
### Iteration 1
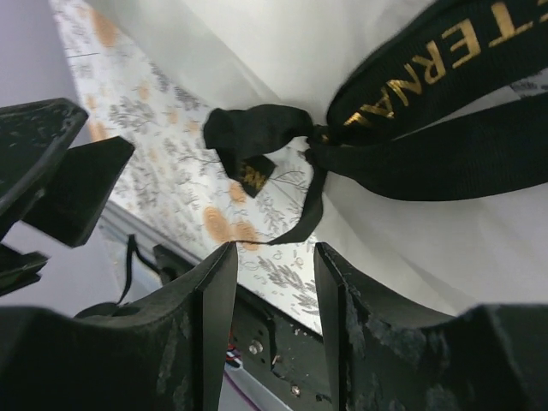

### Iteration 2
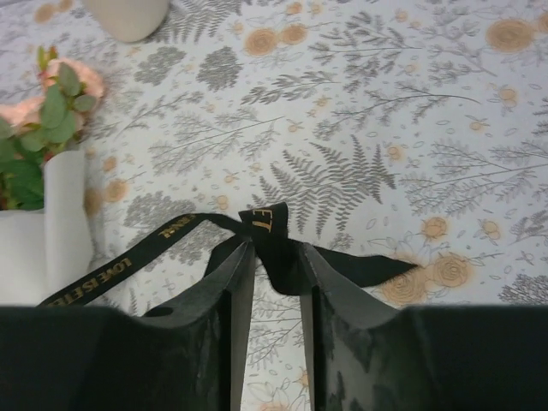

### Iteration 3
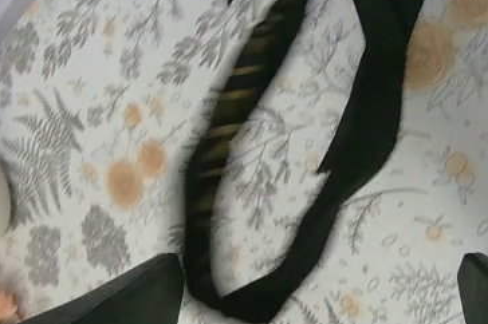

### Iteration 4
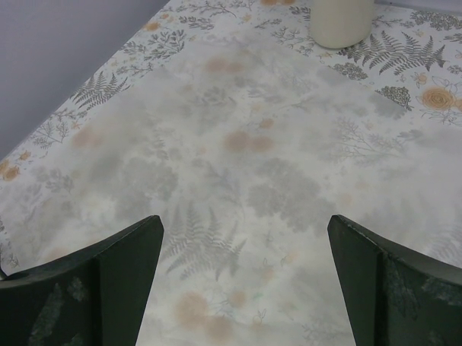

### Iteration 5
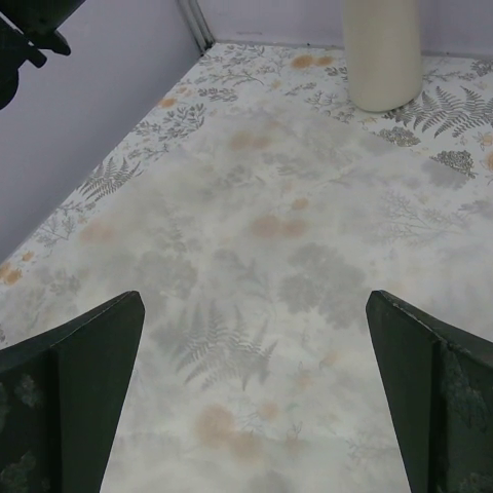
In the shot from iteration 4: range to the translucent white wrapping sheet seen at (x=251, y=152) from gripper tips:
29 cm
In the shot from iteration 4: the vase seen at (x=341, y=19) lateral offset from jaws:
15 cm right
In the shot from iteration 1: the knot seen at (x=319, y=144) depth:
12 cm
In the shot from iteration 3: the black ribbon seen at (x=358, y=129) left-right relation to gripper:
Right
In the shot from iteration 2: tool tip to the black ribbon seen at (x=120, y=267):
27 cm
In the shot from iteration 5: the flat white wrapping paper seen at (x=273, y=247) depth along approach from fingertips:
23 cm
